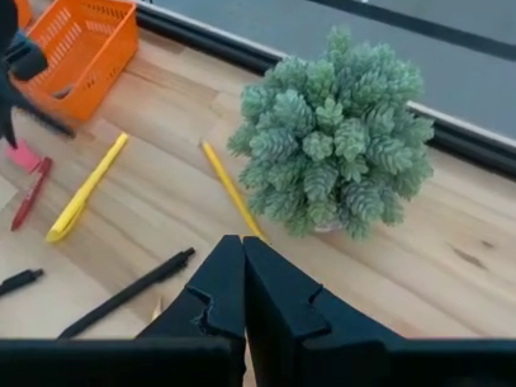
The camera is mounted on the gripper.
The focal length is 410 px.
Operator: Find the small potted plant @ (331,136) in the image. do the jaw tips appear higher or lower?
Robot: Lower.
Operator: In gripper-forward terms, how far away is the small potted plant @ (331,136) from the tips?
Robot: Around 16.4 cm.
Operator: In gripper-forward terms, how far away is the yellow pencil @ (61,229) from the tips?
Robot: Around 26.6 cm.
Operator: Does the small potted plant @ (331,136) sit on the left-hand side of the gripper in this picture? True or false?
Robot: False.
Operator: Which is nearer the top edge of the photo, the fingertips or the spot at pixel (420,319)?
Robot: The fingertips.
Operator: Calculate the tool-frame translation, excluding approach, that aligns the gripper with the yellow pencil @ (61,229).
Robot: 15.3 cm to the left and 13.0 cm down.
